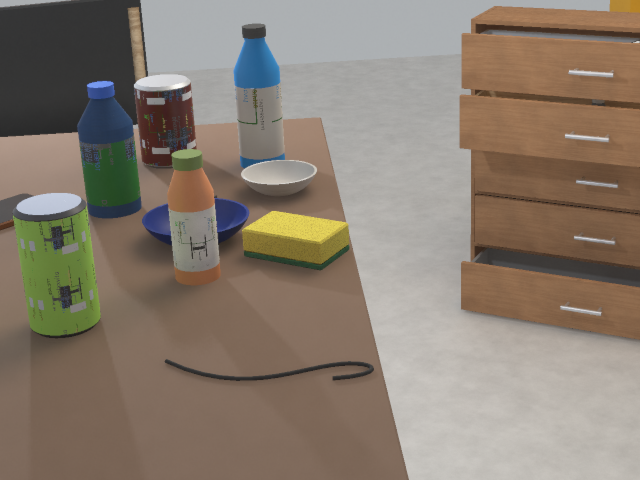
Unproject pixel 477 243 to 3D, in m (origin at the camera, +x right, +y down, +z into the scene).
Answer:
(0.418, 0.009, 3.104)

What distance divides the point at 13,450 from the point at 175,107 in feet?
2.266

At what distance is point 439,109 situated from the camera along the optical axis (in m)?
4.916

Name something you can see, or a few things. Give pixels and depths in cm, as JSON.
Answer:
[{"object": "bottle", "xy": [258, 100], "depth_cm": 147.6}]

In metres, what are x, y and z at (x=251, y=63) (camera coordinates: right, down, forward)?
(-0.086, -0.221, 1.464)

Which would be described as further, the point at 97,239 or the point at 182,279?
the point at 97,239

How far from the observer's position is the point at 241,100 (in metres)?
1.484

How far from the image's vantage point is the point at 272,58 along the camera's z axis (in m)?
1.478

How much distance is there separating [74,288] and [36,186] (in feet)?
1.518

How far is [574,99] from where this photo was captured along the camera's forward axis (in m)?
2.907

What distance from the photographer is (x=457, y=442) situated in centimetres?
250.0

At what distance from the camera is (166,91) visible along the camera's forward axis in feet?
4.900

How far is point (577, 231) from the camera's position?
116.52 inches

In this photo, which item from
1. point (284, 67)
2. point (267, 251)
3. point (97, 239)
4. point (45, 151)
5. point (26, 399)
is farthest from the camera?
point (284, 67)

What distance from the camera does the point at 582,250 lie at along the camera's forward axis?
2972mm

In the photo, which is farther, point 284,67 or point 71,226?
point 284,67

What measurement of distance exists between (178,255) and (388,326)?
6.229 feet

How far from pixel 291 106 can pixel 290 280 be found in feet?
12.919
